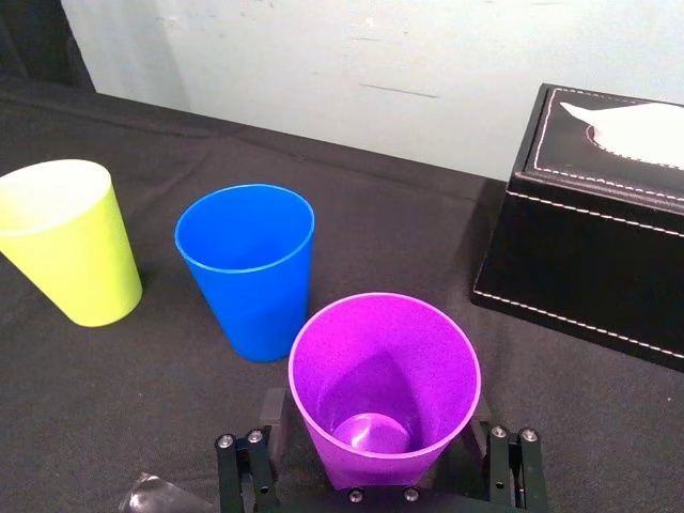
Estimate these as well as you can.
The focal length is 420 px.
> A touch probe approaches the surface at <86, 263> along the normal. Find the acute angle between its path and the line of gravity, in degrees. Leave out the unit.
82
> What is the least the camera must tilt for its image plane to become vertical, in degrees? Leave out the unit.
43
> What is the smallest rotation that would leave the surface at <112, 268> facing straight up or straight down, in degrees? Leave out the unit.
83
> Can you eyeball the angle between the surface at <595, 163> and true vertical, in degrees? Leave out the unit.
89
